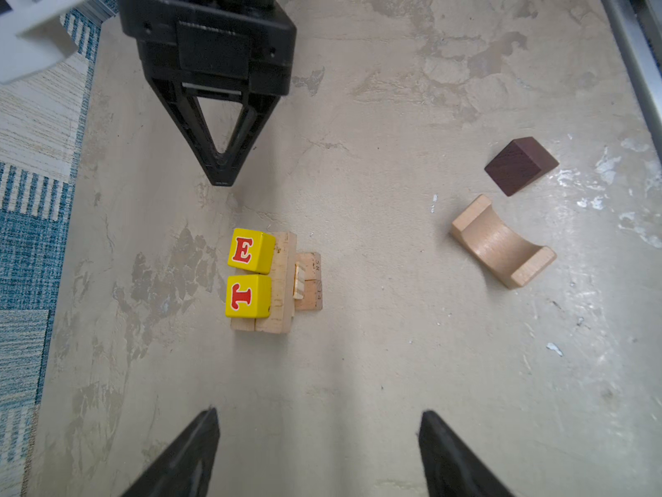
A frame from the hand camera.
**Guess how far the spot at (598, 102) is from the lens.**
Roughly 21.5 cm.

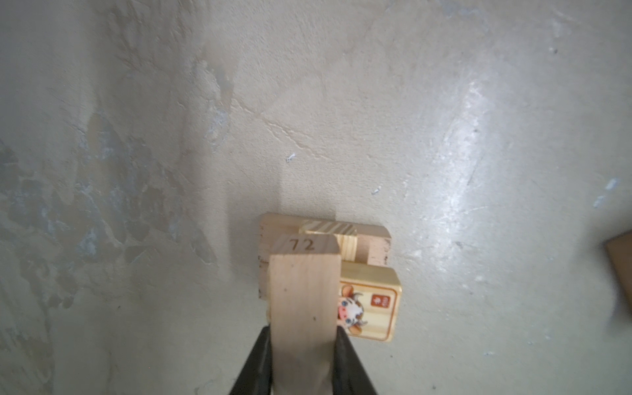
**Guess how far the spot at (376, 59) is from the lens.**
Roughly 11.4 cm.

